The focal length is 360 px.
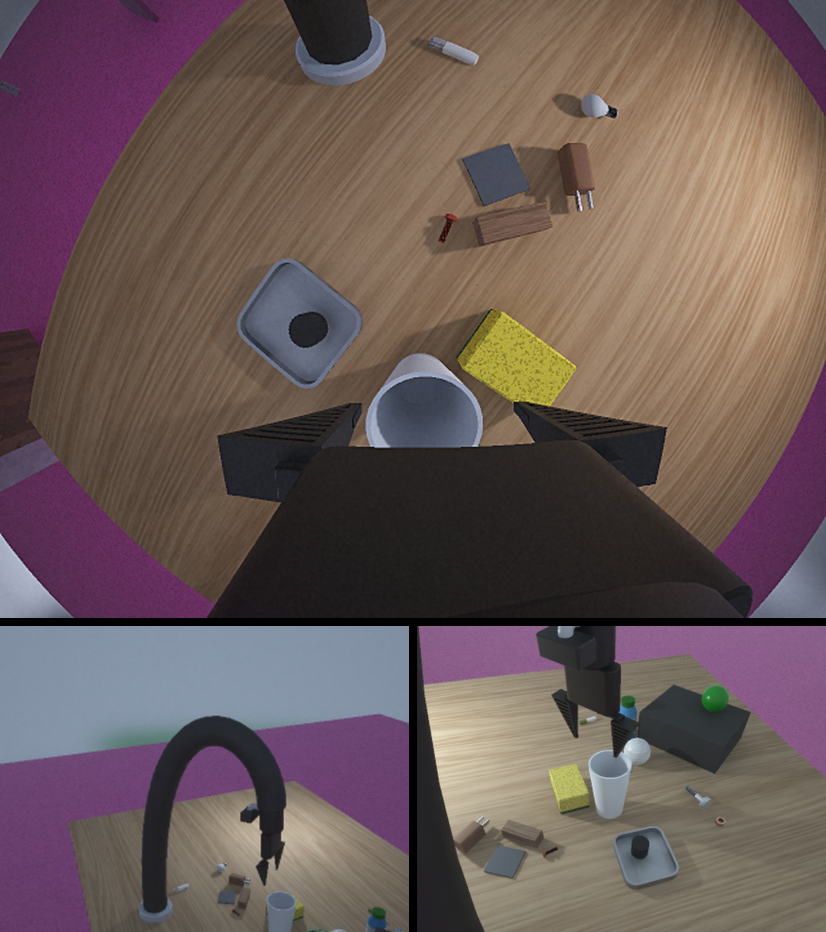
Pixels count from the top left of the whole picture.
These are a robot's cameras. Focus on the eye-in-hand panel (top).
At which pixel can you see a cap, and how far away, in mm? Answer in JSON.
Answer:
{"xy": [307, 328], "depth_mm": 289}

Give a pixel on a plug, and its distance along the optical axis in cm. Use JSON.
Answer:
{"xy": [575, 172], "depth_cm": 28.2}

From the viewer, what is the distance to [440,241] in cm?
30.6

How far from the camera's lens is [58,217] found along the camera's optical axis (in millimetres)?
1219

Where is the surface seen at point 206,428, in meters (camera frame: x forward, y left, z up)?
(0.324, 0.216, -0.125)

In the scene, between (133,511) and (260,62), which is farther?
(133,511)

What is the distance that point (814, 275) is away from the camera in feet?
1.04

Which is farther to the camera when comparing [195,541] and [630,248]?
[195,541]

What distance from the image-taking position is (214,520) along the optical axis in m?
0.33

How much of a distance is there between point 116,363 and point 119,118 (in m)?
1.72

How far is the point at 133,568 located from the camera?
53.16 inches

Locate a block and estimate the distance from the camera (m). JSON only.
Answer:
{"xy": [512, 223], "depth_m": 0.290}

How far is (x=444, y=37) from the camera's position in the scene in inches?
11.80

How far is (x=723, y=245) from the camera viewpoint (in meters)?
0.31

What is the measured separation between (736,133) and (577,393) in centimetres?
41.6

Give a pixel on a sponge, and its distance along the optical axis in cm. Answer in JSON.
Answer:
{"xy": [513, 361], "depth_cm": 28.1}

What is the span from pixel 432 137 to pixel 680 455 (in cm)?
45.3

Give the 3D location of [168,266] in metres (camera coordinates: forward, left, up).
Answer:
(0.313, 0.252, 0.043)

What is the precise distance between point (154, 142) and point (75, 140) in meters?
1.92

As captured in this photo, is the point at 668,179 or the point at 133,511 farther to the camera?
the point at 133,511

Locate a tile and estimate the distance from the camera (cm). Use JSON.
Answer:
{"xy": [496, 173], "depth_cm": 30.6}

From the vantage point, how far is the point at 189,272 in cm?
31.4

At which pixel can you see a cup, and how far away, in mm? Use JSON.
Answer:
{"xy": [423, 408], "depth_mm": 308}
